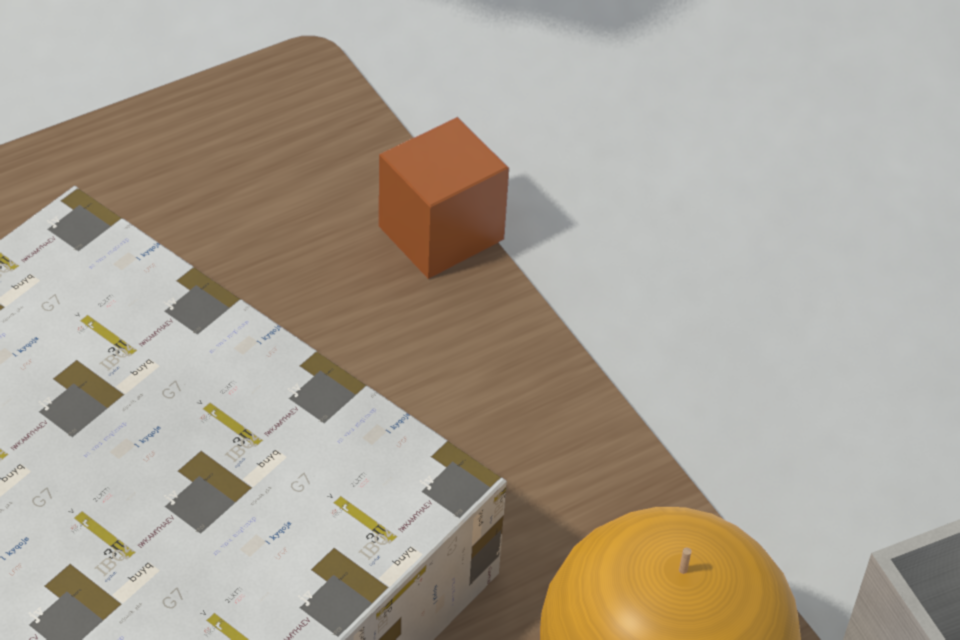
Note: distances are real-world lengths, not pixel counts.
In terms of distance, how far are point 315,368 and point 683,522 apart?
137 mm

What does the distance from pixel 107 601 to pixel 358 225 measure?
0.23m

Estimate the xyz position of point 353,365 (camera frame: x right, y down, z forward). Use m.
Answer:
(-0.047, 0.017, 0.766)

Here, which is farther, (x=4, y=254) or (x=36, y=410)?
(x=4, y=254)

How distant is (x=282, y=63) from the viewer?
0.87 metres

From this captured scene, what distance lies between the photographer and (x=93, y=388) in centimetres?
68.4

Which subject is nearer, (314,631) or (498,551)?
(314,631)

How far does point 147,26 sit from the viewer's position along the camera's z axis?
885mm

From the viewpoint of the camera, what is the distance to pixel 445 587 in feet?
2.21

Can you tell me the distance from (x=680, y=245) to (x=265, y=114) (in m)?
0.18

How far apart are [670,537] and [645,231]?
212mm

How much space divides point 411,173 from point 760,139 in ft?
0.54

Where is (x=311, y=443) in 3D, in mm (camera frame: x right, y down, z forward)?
(-55, 40, 673)

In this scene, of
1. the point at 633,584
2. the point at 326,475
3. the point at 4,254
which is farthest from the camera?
the point at 4,254

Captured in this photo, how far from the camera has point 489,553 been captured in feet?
2.27

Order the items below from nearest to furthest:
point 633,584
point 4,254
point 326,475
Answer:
1. point 633,584
2. point 326,475
3. point 4,254

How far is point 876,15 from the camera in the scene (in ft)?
2.98

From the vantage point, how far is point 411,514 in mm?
657

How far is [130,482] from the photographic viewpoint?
66.1cm

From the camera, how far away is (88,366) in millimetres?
690

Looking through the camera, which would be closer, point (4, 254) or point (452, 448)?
point (452, 448)

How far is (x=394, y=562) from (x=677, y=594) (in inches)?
3.52

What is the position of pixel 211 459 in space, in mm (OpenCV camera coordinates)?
(-86, 45, 668)
